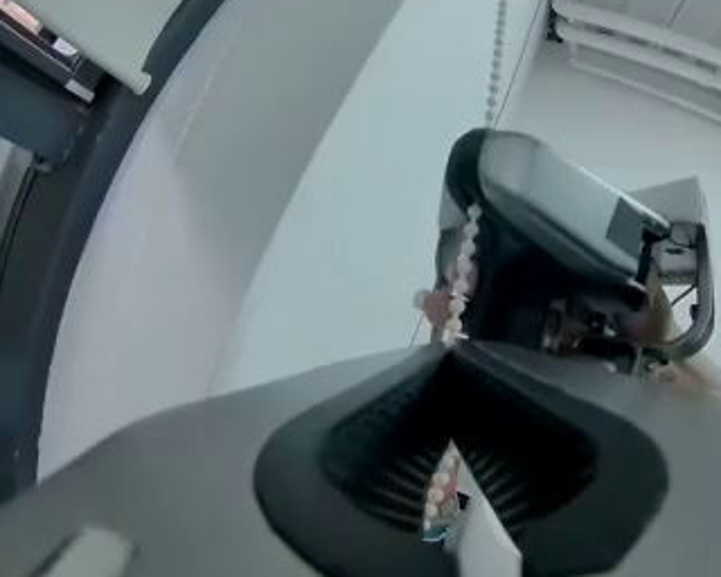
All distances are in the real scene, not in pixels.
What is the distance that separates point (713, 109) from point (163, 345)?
8.241ft

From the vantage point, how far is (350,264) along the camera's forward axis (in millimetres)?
406

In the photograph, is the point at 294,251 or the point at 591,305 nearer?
the point at 591,305

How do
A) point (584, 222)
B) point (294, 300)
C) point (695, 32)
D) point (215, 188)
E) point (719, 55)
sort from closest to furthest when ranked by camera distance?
point (584, 222) < point (215, 188) < point (294, 300) < point (719, 55) < point (695, 32)

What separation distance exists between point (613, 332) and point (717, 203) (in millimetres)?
2141

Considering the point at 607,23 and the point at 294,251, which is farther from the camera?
the point at 607,23

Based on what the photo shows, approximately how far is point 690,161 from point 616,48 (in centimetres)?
80.2

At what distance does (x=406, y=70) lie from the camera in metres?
0.291

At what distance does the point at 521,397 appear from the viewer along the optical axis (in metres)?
0.079

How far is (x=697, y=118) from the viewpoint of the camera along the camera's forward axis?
1191 millimetres

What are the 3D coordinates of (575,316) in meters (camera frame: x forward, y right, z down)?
(0.151, 0.104, 0.020)

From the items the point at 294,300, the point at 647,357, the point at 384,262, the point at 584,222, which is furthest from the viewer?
the point at 384,262

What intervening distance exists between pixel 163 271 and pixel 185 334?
59 mm

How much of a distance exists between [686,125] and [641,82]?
0.393 metres

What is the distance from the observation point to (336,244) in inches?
13.79

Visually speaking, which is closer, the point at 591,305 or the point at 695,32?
the point at 591,305

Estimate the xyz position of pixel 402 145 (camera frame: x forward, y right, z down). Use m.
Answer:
(0.375, 0.045, -0.166)

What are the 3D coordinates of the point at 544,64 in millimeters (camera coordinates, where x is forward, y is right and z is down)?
(1485, 1046, -1280)

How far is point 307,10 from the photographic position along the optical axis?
0.845 ft

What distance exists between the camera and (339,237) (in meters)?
0.348

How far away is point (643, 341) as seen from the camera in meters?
0.122

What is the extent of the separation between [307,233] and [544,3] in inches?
60.15

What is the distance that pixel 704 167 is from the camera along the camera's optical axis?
1210 mm
